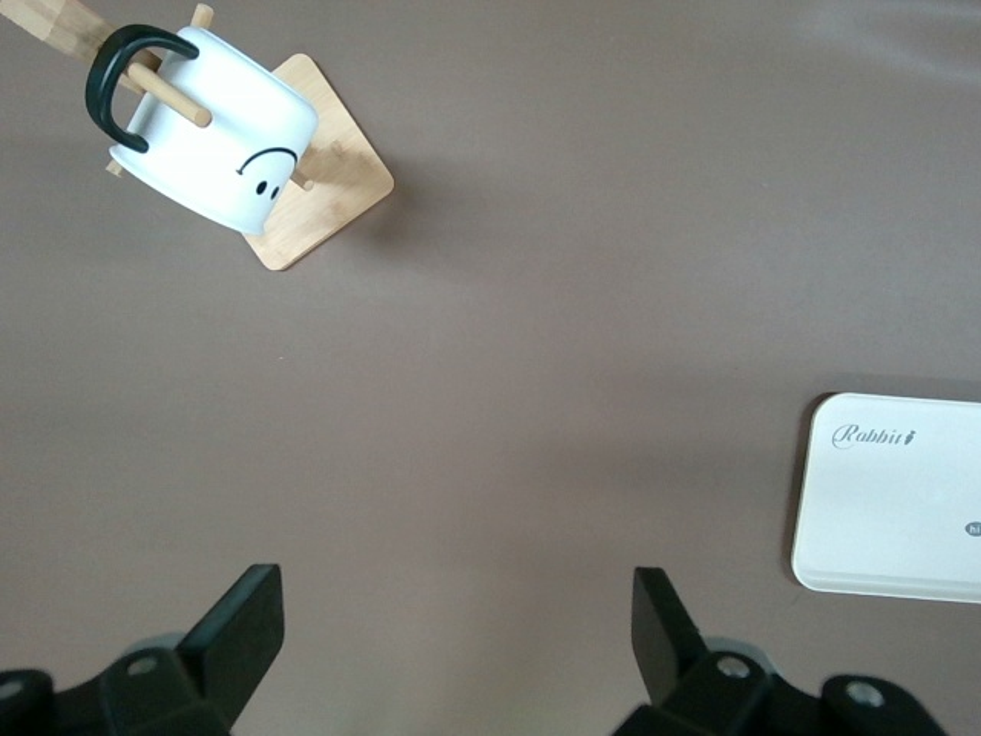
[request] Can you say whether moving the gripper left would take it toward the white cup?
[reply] yes
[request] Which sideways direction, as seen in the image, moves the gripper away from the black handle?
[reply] right
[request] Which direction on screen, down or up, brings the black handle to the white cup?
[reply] down
